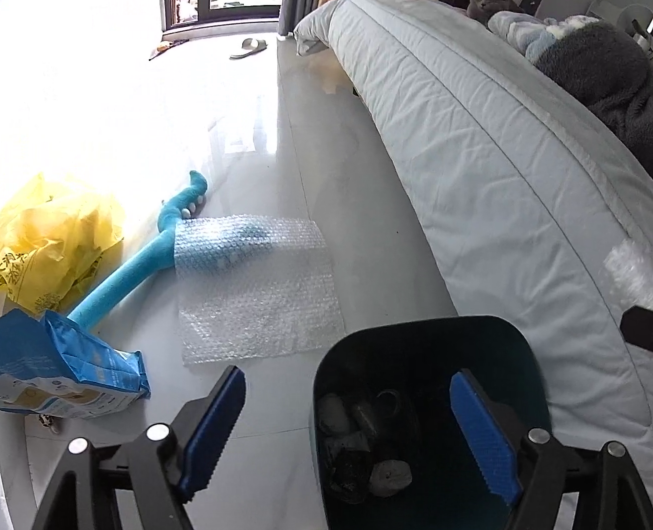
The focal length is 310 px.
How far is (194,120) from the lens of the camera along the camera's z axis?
2.764 feet

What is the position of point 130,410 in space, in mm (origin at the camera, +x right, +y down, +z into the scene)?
(-346, 241, 407)

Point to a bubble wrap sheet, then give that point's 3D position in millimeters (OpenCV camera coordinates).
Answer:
[259, 288], at (-125, 42, 562)

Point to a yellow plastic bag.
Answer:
(53, 243)

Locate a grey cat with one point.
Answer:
(489, 1)

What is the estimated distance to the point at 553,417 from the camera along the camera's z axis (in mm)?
211

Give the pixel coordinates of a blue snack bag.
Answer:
(49, 368)

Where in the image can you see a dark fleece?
(613, 74)

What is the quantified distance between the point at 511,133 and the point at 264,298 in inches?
18.53

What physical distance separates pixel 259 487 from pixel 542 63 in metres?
0.758

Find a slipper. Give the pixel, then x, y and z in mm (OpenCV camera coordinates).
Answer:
(248, 47), at (-399, -1082, 1206)

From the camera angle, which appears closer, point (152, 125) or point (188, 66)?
point (152, 125)

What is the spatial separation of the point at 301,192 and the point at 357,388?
46.0cm

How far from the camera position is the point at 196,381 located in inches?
18.03

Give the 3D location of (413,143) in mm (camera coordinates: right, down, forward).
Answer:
(132, -189, 436)

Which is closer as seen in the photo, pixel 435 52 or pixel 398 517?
pixel 398 517

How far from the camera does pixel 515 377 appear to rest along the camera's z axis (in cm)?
26.2

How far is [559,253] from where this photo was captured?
0.225 meters

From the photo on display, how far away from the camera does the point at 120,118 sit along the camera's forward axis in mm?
853

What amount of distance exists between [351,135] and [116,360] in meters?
0.821

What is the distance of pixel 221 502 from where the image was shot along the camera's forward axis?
1.174ft

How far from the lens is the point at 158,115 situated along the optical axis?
0.859 metres
